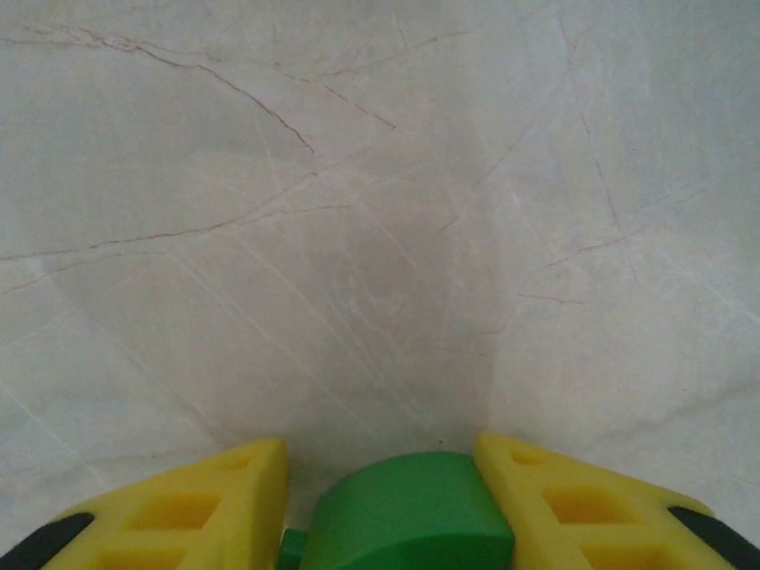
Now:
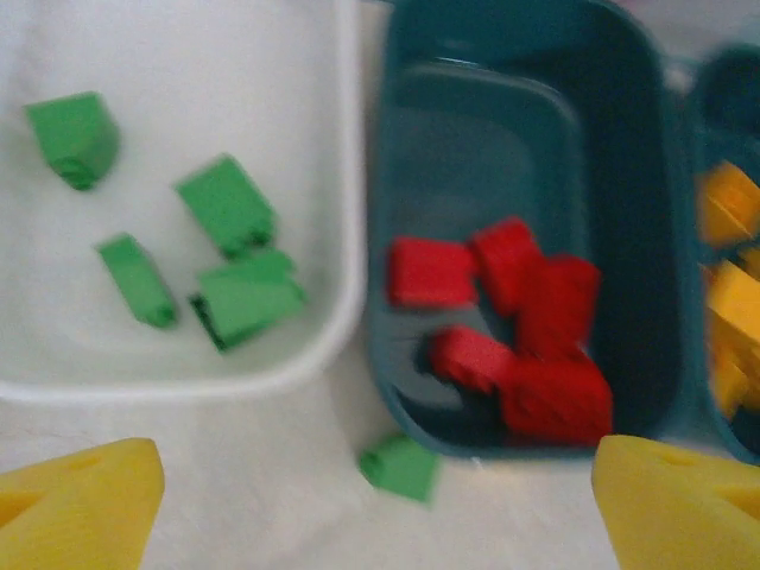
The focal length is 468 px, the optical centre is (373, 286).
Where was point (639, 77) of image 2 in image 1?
out of view
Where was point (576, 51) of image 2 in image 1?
out of view
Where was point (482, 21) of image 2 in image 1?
out of view
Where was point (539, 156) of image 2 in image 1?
out of view
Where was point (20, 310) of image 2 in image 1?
out of view
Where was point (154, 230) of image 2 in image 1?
out of view
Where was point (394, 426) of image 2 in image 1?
out of view
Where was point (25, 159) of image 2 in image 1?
out of view
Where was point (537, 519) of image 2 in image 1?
out of view
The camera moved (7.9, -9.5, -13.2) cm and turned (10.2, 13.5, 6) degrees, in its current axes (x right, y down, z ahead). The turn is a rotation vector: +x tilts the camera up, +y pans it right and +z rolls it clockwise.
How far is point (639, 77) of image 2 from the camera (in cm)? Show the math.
Same point in image 1: out of view, so can't triangulate
Estimated depth ≈ 26.3 cm
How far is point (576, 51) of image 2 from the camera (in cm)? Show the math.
Same point in image 1: out of view, so can't triangulate
Estimated depth ≈ 27.7 cm
